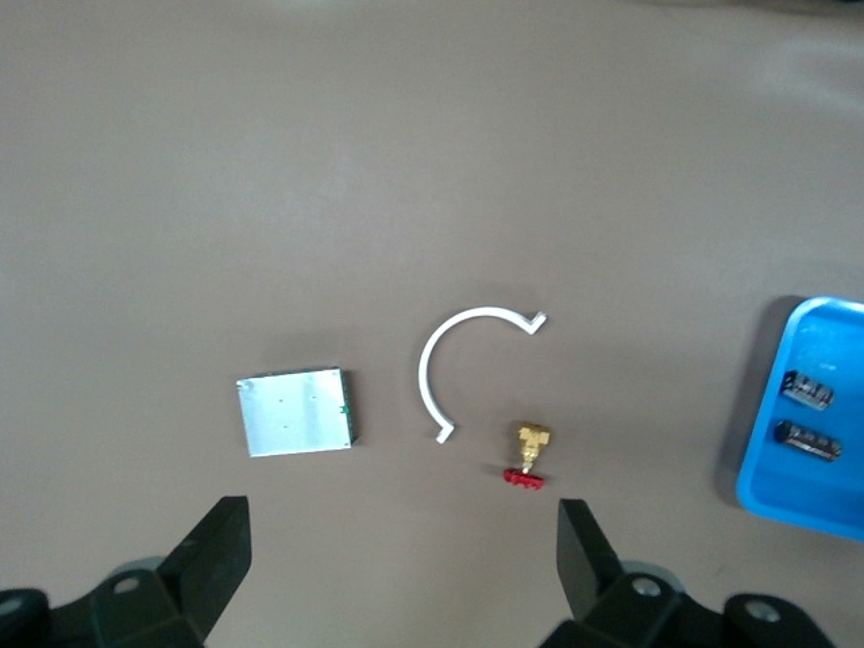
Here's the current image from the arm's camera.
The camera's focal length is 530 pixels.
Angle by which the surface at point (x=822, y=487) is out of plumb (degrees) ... 89 deg
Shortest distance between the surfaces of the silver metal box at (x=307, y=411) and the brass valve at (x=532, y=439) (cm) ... 18.7 cm
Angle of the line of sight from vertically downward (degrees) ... 8 deg
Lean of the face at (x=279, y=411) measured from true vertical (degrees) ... 90 deg
